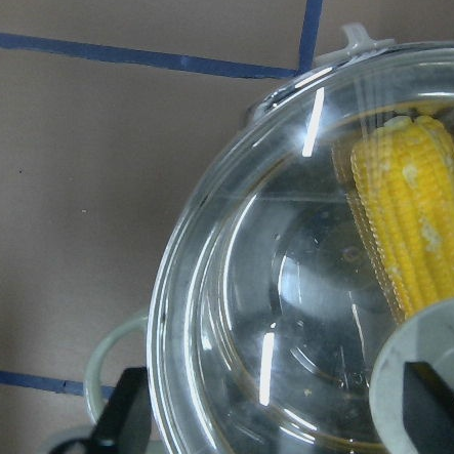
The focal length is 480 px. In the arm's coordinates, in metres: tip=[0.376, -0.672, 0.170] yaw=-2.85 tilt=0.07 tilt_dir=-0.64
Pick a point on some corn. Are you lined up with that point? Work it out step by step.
Corn: at (412, 205)
Where the gripper would land: (269, 291)
Error right in the image ~ 0.067 m
Error up in the image ~ 0.054 m
Image right, in the arm's axes = (cos(yaw), sin(yaw)) = (cos(-2.85), sin(-2.85)) = (-0.958, -0.287)
Image up, in the arm's axes = (-sin(yaw), cos(yaw)) = (0.287, -0.958)
Move = error right * image right + error up * image up = 0.067 * (-0.958, -0.287) + 0.054 * (0.287, -0.958) = (-0.049, -0.071) m
Goal = tip + move = (0.376, -0.672) + (-0.049, -0.071) = (0.327, -0.743) m
Distance to move = sqrt((-0.049)**2 + (-0.071)**2) = 0.086 m
Lined up (within 0.02 m)? 0.086 >= 0.02, so no
